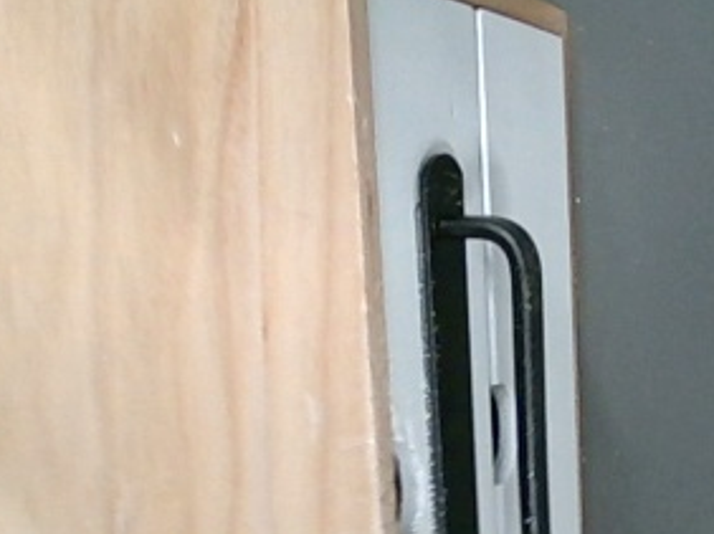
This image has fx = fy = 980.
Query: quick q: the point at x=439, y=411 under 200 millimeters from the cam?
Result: no
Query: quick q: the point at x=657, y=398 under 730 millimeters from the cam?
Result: yes
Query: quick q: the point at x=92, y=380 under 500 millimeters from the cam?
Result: yes
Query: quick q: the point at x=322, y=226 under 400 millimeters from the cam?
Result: yes
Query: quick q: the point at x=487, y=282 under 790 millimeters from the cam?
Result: yes
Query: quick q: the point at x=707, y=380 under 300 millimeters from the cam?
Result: no
